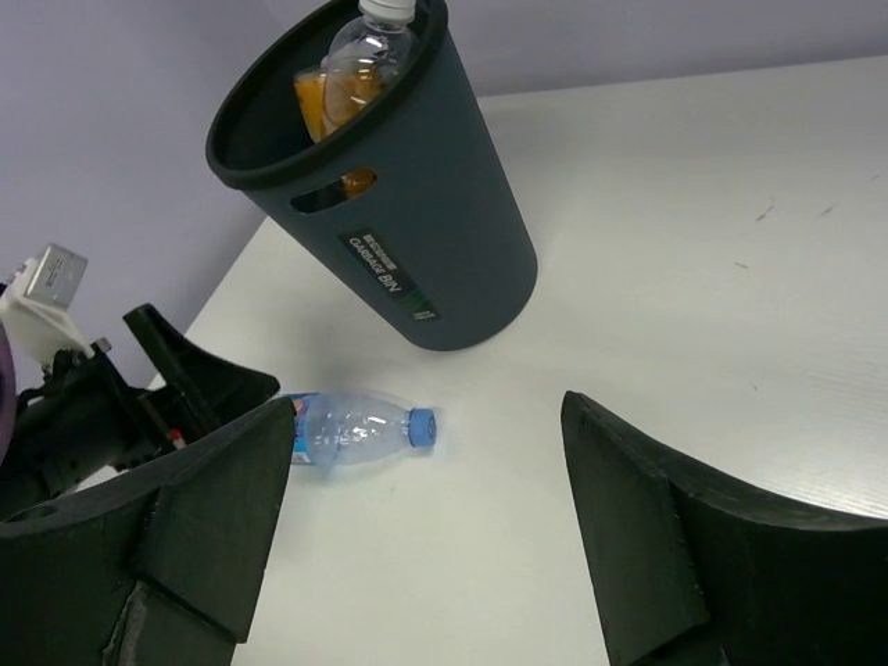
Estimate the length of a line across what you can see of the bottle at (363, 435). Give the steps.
Physical span ≈ 5.7 cm
Opposite edges: (363, 396), (363, 461)
Span in pixels = 461 - 396 = 65 px
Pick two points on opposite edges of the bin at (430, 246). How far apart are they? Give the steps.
Physical span ≈ 16.3 cm
Opposite edges: (322, 263), (471, 89)
Span in pixels = sqrt((471 - 322)^2 + (263 - 89)^2) = 229 px
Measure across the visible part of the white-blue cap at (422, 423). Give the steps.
Physical span ≈ 3.2 cm
Opposite edges: (422, 408), (422, 447)
Span in pixels = 447 - 408 = 39 px
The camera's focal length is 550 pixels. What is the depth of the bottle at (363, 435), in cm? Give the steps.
Depth = focal length * physical span / span in pixels = 550 * 5.7 / 65 = 48.2 cm
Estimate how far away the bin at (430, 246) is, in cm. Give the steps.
Depth = focal length * physical span / span in pixels = 550 * 16.3 / 229 = 39.1 cm
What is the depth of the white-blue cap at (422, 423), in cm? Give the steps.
Depth = focal length * physical span / span in pixels = 550 * 3.2 / 39 = 45.1 cm
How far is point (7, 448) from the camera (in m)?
0.295
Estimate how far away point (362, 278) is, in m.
0.422
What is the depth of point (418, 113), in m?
0.329
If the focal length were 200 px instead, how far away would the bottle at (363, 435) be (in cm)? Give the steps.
Depth = focal length * physical span / span in pixels = 200 * 5.7 / 65 = 17.5 cm
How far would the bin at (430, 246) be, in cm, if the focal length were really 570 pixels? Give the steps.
Depth = focal length * physical span / span in pixels = 570 * 16.3 / 229 = 40.6 cm
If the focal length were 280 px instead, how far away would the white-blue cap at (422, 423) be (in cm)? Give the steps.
Depth = focal length * physical span / span in pixels = 280 * 3.2 / 39 = 23.0 cm
